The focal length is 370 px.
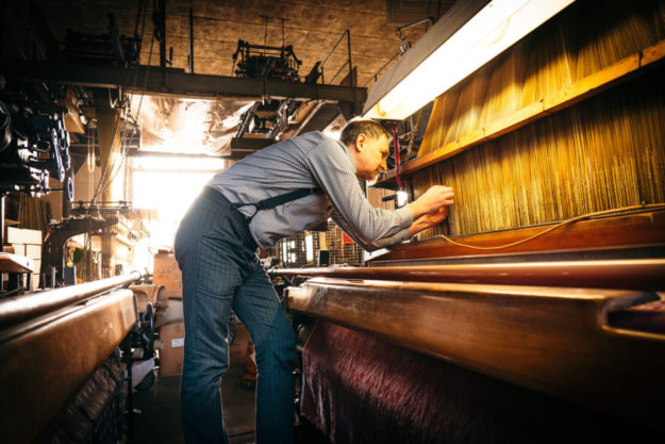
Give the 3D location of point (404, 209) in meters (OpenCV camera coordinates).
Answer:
(0.28, -0.05, 1.43)

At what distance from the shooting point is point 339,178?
1.30 meters

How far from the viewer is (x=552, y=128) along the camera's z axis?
4.41ft

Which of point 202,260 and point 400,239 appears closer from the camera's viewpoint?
point 202,260

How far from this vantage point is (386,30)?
189 inches

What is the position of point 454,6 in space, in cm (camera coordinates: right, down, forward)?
(44, -77, 134)

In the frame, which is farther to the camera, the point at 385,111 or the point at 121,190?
the point at 121,190

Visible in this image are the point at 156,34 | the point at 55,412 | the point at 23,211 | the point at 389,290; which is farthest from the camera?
the point at 23,211

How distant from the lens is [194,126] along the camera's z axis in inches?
157

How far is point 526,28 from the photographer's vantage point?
136 centimetres

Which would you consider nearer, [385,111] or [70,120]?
[385,111]

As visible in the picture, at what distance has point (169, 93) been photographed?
345cm

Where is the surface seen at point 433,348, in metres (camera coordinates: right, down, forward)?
(0.18, 0.22, 0.65)

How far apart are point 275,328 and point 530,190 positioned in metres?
1.10

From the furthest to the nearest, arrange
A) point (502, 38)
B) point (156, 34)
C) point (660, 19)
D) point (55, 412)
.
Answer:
1. point (156, 34)
2. point (502, 38)
3. point (660, 19)
4. point (55, 412)

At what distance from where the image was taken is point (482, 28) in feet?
4.40

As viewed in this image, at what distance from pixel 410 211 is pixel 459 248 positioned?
30cm

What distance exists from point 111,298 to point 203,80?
2855mm

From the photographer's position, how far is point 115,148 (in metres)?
3.93

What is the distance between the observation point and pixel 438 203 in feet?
5.25

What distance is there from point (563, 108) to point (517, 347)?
110 cm

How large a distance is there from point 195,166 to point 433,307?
10.5m

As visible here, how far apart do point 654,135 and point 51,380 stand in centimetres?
152
